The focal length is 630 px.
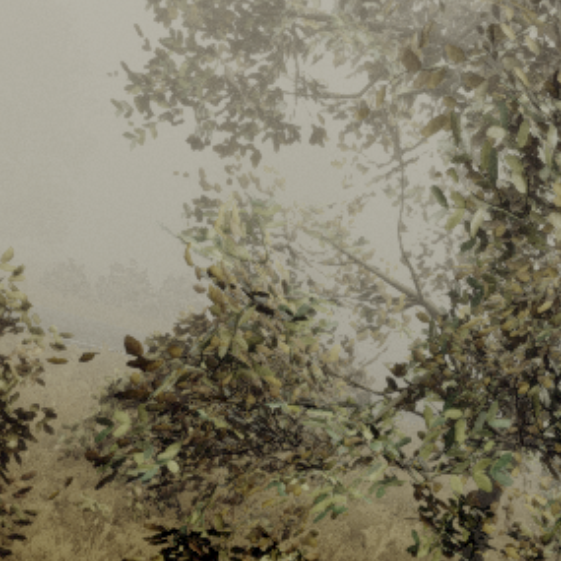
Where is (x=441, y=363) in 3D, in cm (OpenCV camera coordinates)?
(134, 68, 505)

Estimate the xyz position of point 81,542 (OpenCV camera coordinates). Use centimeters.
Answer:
(-207, 281, 682)

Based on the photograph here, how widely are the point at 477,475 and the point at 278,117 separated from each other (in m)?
6.31

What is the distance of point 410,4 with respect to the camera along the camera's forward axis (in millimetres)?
10341

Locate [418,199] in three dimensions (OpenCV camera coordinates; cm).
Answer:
(264, -143, 1204)

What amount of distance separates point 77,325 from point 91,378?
28.8 ft

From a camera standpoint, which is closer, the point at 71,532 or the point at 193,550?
the point at 193,550

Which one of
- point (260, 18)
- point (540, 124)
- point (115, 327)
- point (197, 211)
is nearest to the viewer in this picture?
point (540, 124)

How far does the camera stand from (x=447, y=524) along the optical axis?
4.21 meters

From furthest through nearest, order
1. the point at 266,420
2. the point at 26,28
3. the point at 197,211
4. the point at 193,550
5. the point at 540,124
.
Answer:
the point at 26,28 → the point at 197,211 → the point at 266,420 → the point at 540,124 → the point at 193,550

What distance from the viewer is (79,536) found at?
6.93 m

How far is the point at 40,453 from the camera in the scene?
9.38 metres

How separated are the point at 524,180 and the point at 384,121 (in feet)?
16.5

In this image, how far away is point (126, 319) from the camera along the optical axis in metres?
30.4

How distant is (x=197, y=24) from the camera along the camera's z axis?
8324mm

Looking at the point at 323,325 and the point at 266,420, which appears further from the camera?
the point at 323,325

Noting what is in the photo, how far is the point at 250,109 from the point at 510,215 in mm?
5575

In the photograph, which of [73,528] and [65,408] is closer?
[73,528]

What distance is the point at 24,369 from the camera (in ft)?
19.0
